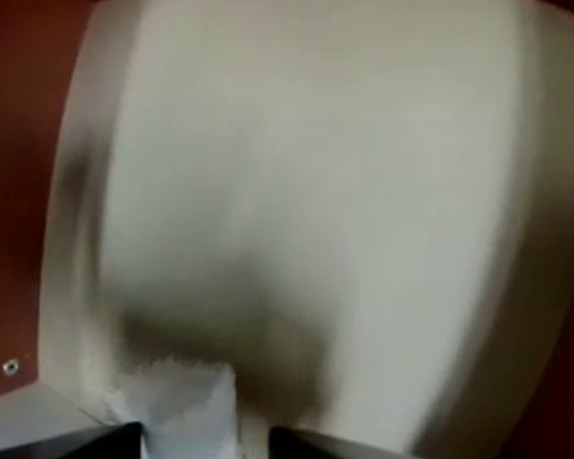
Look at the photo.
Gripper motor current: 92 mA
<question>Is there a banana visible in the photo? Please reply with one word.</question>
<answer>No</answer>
<question>Give me the range from the camera to pixel (x=123, y=359).</question>
<answer>The photo places pixel (x=123, y=359) at a depth of 13.5 cm.</answer>
<question>Distance of the point located at (x=363, y=169) from camera < 20 cm?</question>
<answer>Yes.</answer>
<question>how far away is pixel (x=404, y=139) from the camera in this shot</question>
<answer>The camera is separated from pixel (x=404, y=139) by 10.4 cm.</answer>
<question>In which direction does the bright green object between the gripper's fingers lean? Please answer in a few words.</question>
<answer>The object there is white, not green.</answer>
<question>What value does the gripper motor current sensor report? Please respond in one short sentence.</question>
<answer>The gripper motor current is reported as 92 mA.</answer>
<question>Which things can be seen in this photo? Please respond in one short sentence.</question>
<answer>The photo shows a large pale surface, reddish-brown areas at the sides, a small round metallic fastener, a white object with a fuzzy edge, and dark gripper fingertips.</answer>
